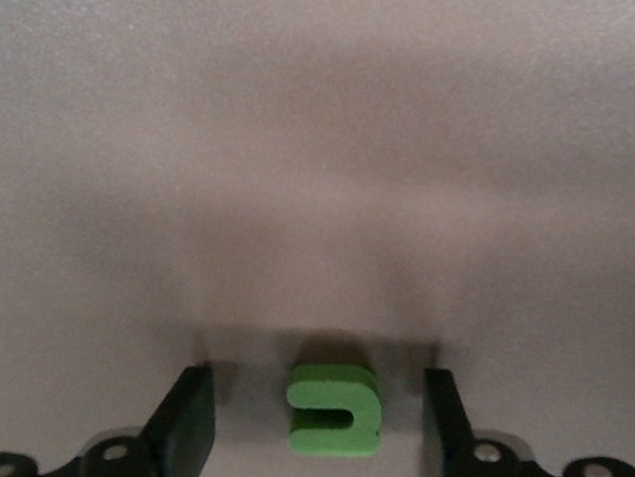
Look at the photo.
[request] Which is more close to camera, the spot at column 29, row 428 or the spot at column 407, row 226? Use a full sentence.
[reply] Looking at the spot at column 29, row 428 and the spot at column 407, row 226, the camera sits closer to the spot at column 407, row 226.
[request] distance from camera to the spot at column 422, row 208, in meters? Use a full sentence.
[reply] Looking through the camera, the spot at column 422, row 208 is about 0.142 metres away.
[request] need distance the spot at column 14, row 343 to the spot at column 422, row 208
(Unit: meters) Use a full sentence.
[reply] The actual distance between the spot at column 14, row 343 and the spot at column 422, row 208 is close to 0.111 metres.
